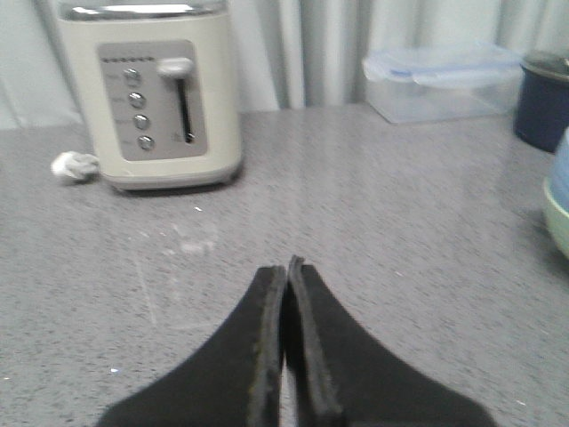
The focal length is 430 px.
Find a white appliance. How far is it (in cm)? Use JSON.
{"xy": [151, 64], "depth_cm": 38.4}
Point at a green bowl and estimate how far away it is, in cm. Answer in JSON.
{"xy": [556, 215], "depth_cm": 31.9}
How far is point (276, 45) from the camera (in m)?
0.652
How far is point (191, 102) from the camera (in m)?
0.406
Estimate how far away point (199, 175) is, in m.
0.444
